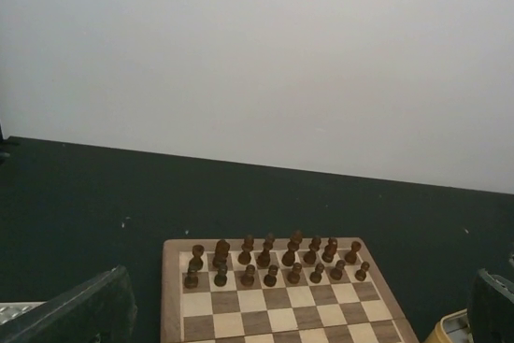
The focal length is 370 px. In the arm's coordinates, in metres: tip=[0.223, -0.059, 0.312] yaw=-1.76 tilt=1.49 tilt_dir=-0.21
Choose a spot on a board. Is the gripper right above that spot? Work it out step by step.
Board: pixel (331, 333)
Spot straight below the gripper: below the image
Gap right in the image ~ 0.105 m
Gap up in the image ~ 0.194 m
Image right, in the arm's axes = (cos(yaw), sin(yaw)) = (cos(-1.76), sin(-1.76)) = (-0.188, -0.982)
Image up, in the arm's axes = (-sin(yaw), cos(yaw)) = (0.982, -0.188)
Move = gap right * image right + gap up * image up = 0.105 * (-0.188, -0.982) + 0.194 * (0.982, -0.188) = (0.171, -0.140) m
Target = tip + move = (0.223, -0.059) + (0.171, -0.140) = (0.394, -0.199) m
Distance to move = sqrt(0.171**2 + (-0.140)**2) = 0.221 m
Lined up (within 0.02 m)? 0.221 >= 0.02, so no
